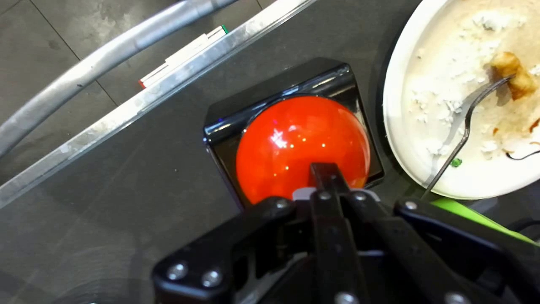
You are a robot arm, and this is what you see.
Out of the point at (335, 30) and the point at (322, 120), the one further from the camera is the point at (335, 30).
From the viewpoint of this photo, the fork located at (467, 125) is 28 centimeters away.
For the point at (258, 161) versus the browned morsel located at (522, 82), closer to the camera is the point at (258, 161).
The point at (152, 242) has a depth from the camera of 31 centimeters.
